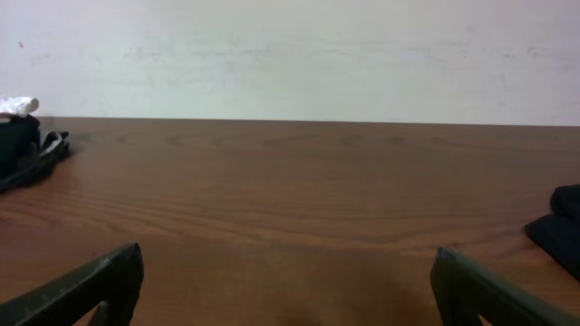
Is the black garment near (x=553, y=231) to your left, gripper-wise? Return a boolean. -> False
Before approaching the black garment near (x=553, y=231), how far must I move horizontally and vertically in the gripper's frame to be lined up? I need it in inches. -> 10.9 in right, 4.8 in down.
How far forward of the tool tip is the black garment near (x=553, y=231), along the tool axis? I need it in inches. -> 6.9 in.
